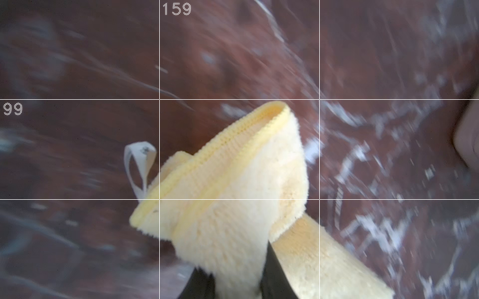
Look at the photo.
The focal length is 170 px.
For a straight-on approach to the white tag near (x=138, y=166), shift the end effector 0.056 meters left and 0.037 meters up.
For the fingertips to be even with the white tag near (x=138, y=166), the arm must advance 0.018 meters.
